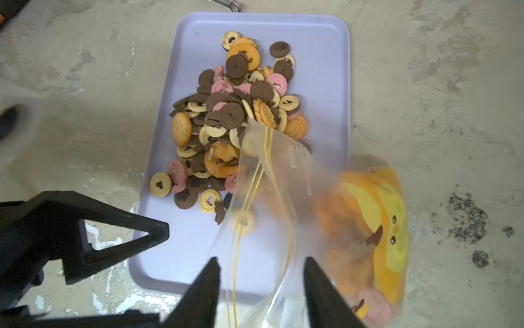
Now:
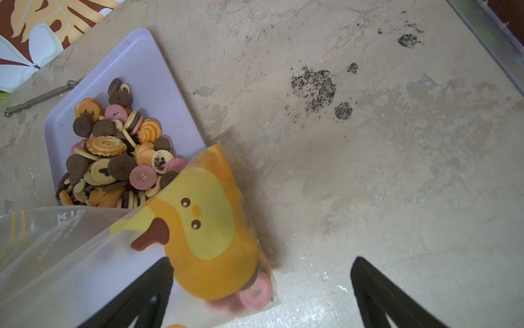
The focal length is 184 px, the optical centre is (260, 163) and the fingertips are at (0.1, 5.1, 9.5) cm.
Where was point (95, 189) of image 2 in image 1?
[225, 145]
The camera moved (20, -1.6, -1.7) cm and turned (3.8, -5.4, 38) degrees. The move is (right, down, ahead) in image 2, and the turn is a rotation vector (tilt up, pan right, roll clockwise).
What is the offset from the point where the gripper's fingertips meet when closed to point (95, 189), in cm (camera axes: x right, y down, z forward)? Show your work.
Same point in image 1: (225, 145)
Lens distortion: small
Without the rotation = (225, 145) rotated by (-3.8, 5.4, -38) degrees = (242, 176)
Shift in x = 242 − 95 = 147 px
Pixels from centre = 242 − 260 = -18 px
Depth = (focal length × move right − pixels from centre × move ahead) ÷ shift = (184 × 20 − (-18) × (-1.7)) ÷ 147 = (3680 − 30.6) ÷ 147 = 3649.4 ÷ 147 = 24.8 cm
Right of the camera ≈ -22.3 cm
Down from the camera ≈ 3.3 cm
From the fingertips = (right, down, depth) − fingertips = (-22.3, 3.3, 24.8) − (0.1, 5.1, 9.5) = (-22.4, -1.8, 15.3) cm
Between the fingers? no
